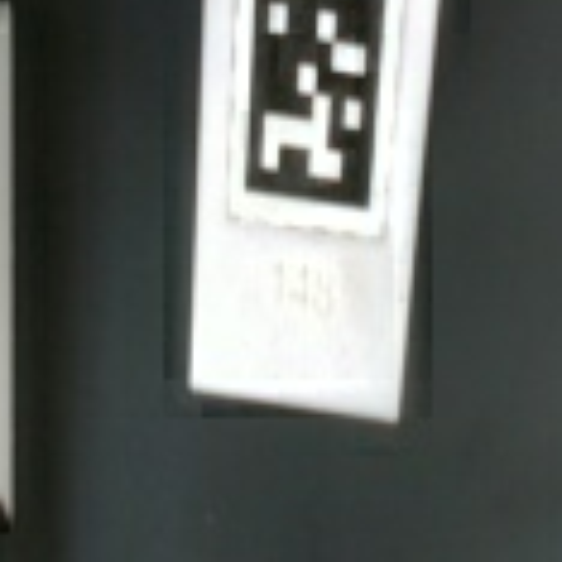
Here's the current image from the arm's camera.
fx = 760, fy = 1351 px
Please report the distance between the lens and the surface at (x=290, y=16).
11.2 cm.
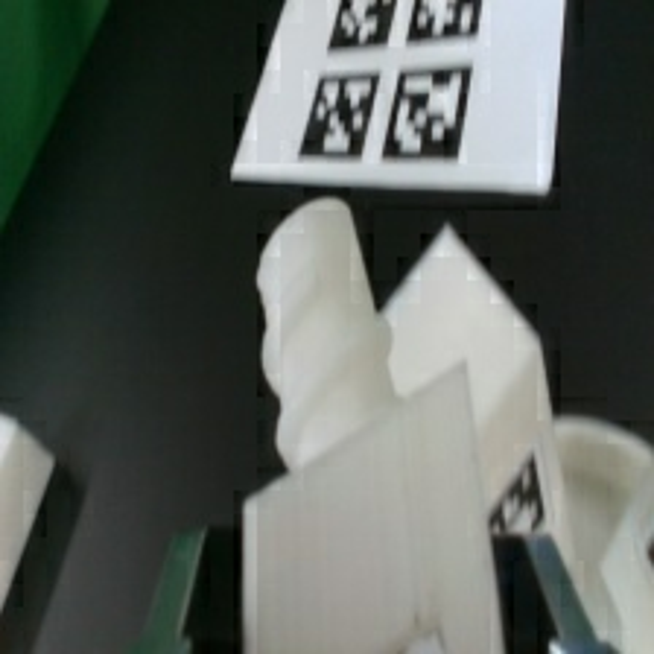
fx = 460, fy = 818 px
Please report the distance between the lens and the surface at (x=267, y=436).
25.2 cm.
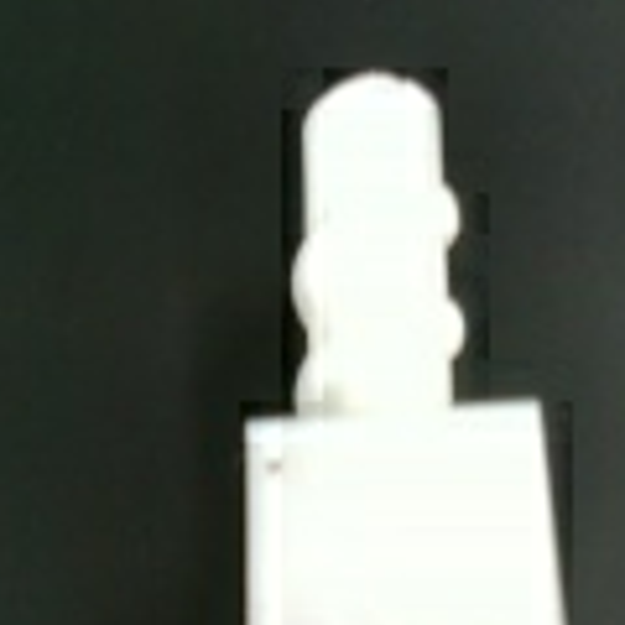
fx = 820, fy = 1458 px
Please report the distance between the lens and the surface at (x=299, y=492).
9.3 cm.
